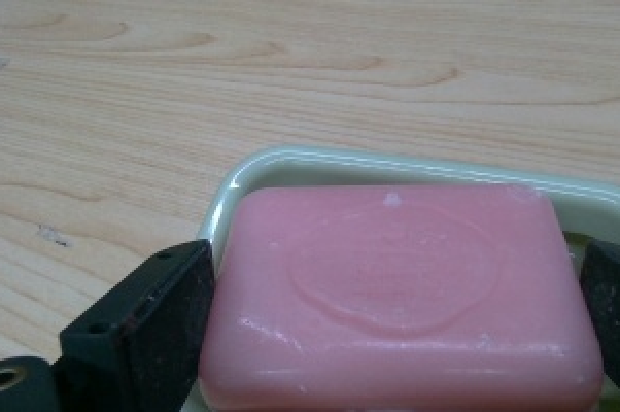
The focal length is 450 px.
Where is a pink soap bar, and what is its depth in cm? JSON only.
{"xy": [398, 318], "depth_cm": 7.6}
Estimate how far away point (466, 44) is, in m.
0.19
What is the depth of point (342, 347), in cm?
7.5
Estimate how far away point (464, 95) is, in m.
0.18
